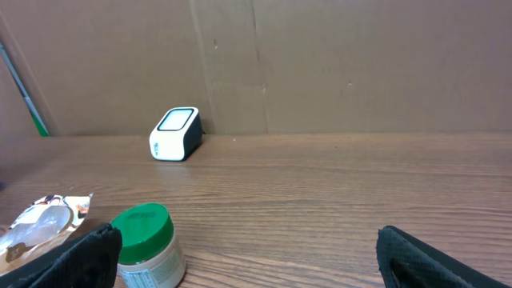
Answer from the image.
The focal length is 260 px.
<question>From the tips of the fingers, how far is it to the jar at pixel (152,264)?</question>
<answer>The fingertips are 21 centimeters from the jar at pixel (152,264).</answer>
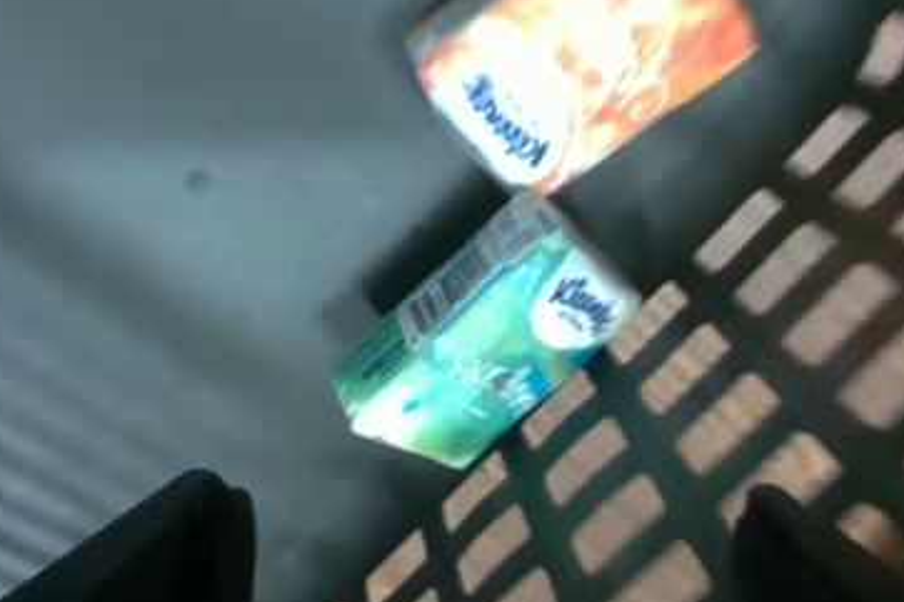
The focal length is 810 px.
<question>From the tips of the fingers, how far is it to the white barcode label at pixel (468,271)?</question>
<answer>The fingertips are 13 centimeters from the white barcode label at pixel (468,271).</answer>
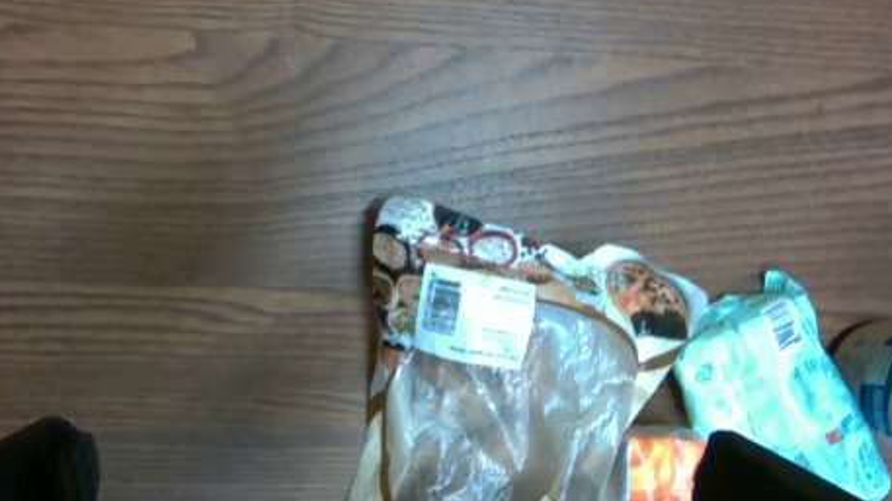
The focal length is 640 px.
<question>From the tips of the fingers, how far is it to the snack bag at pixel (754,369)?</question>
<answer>The fingertips are 28 centimeters from the snack bag at pixel (754,369).</answer>
